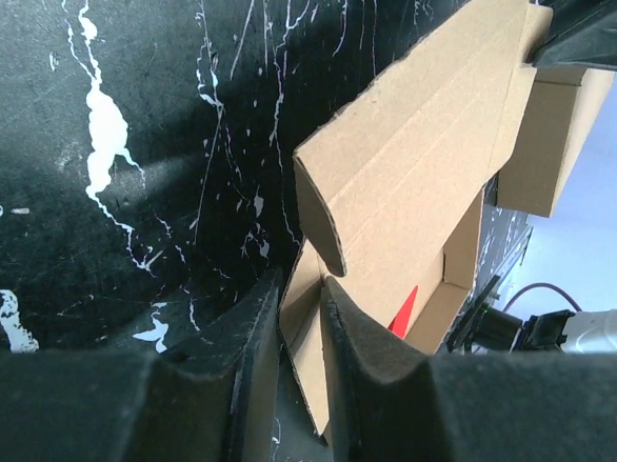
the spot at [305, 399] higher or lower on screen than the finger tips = Lower.
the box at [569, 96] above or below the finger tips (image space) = Above.
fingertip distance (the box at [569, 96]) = 34 cm.
